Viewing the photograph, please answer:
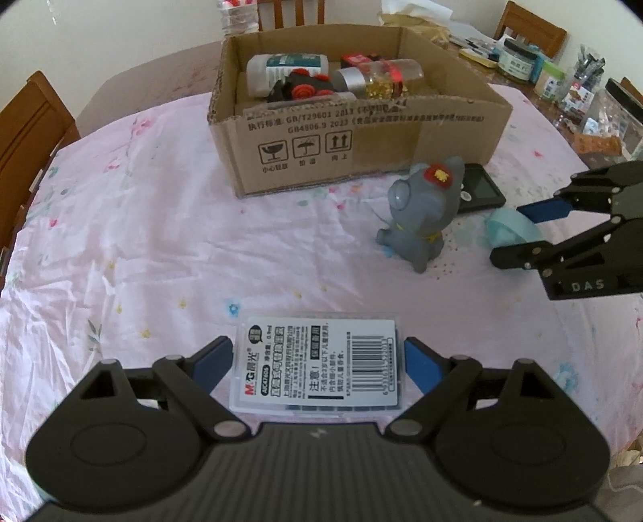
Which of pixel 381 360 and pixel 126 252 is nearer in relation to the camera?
pixel 381 360

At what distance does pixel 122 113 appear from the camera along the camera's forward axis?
34.1 centimetres

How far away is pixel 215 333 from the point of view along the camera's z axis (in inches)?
7.20

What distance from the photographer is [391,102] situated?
0.596ft

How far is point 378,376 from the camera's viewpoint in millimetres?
130

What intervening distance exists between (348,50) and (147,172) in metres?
0.314

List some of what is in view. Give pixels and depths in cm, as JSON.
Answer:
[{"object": "pink floral cloth", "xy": [141, 241], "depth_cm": 21.5}, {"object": "white barcode label", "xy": [316, 368], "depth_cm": 13.3}, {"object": "red cap", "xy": [439, 175], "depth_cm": 15.3}]

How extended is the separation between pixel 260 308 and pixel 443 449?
0.509 feet

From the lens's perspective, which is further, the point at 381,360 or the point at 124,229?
the point at 124,229

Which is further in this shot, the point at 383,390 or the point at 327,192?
the point at 327,192

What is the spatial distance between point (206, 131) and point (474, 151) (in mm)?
274

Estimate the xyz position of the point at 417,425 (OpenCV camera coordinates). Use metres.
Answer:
(0.023, 0.036, 0.060)

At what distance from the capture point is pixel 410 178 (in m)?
0.167

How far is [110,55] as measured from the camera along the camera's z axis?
781 millimetres

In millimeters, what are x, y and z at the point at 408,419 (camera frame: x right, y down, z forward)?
(22, 36, 63)

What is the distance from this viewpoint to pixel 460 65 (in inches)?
9.44

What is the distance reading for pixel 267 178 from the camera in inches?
8.80

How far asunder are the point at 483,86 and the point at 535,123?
0.196 meters
